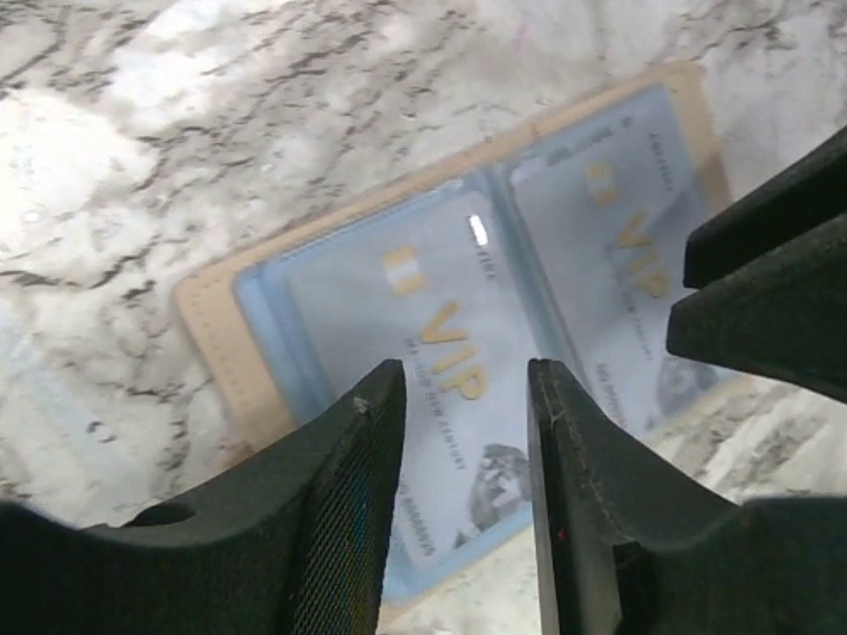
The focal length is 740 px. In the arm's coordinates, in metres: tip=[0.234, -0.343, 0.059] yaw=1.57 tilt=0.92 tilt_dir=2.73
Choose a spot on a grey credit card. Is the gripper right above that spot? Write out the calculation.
Grey credit card: at (407, 295)
Spot straight below the gripper: (388, 346)
Gap right in the picture ~ 0.004 m
Gap up in the picture ~ 0.013 m
Picture right, in the arm's axes = (cos(yaw), sin(yaw)) = (cos(1.57), sin(1.57)) = (0.001, 1.000)
Picture up, in the arm's axes = (-sin(yaw), cos(yaw)) = (-1.000, 0.001)
Move = gap right * picture right + gap up * picture up = 0.004 * (0.001, 1.000) + 0.013 * (-1.000, 0.001) = (-0.013, 0.004) m
Goal = tip + move = (0.234, -0.343) + (-0.013, 0.004) = (0.221, -0.339) m
Distance to move = sqrt((-0.013)**2 + 0.004**2) = 0.014 m
Lined up (within 0.02 m)? 0.014 < 0.02, so yes
